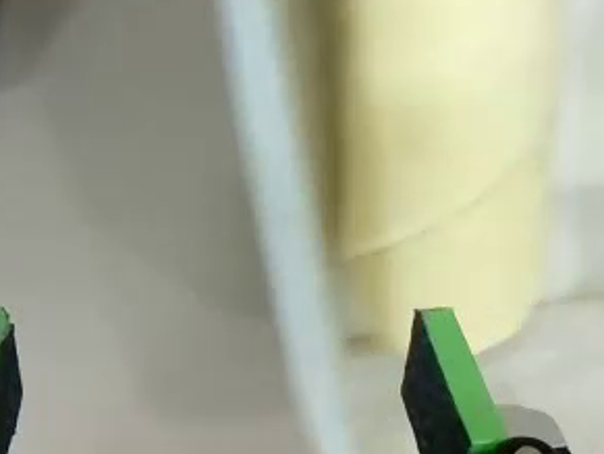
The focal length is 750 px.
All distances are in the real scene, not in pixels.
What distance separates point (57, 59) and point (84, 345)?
0.488 ft

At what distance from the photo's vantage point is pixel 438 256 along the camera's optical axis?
0.26 metres

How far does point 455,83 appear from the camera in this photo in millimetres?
226

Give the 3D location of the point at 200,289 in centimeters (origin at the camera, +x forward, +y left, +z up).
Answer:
(35.0, 4.7, -2.9)

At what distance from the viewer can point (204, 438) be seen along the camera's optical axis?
0.40 m

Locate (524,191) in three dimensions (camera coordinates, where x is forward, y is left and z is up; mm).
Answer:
(256, -78, 11)

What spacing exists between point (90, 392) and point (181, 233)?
11.2 centimetres

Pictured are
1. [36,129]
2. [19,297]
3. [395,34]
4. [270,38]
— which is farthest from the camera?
[19,297]

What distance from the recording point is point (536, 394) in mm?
334

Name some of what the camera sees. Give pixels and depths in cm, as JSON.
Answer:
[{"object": "pale yellow towel", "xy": [453, 54], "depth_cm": 22.1}]

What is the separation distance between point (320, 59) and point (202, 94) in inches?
2.43

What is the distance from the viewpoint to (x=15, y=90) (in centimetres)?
29.1

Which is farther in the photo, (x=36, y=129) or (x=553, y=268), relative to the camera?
(x=553, y=268)

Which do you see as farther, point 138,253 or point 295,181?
point 138,253

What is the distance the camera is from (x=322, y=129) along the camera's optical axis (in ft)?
0.88

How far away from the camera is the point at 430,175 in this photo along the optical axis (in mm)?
245

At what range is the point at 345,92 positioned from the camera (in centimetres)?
24.8

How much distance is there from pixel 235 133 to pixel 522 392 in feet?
0.58
